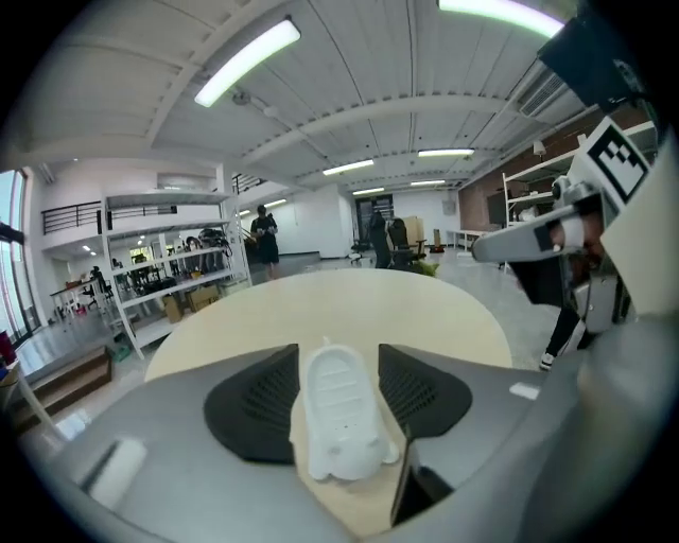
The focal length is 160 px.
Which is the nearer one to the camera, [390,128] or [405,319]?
[405,319]

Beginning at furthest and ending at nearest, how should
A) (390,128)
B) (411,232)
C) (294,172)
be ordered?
(294,172), (411,232), (390,128)

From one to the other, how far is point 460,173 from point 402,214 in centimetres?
268.8

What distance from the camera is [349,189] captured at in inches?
221.11

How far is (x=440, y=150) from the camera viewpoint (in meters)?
2.44

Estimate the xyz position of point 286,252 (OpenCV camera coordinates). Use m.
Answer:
(-2.095, -0.622, 6.414)

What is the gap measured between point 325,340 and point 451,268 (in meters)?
4.12

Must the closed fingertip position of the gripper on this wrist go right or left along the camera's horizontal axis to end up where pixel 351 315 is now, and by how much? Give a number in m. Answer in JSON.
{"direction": "right", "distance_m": 0.033}

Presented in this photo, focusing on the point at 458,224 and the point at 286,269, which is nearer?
the point at 286,269

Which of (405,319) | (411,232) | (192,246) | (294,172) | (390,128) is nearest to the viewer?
(405,319)

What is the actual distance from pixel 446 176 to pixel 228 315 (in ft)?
22.32

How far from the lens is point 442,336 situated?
0.964 ft

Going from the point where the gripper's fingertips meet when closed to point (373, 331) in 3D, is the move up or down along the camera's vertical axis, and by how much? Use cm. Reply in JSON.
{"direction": "down", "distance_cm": 10.0}

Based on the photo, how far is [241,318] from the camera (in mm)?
492

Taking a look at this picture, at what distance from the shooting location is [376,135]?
2.62 m

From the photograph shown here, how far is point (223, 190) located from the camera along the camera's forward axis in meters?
2.49

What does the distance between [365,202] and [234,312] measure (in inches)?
230.74

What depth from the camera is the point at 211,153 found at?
210.6 centimetres

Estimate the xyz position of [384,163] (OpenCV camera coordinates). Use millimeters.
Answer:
(1347, -2987, 3994)

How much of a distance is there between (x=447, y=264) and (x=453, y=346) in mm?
4385

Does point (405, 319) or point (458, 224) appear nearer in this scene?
point (405, 319)

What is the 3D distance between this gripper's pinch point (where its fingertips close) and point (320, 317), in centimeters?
37.2

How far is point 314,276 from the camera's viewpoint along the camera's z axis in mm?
949

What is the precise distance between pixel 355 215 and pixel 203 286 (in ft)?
17.06

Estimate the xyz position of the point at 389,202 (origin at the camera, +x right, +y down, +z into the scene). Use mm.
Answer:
(1934, -2442, 5487)

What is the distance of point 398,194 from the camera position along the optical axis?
18.077 ft

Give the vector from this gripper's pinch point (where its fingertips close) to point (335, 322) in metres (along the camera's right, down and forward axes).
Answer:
(-0.013, 0.098, 0.314)
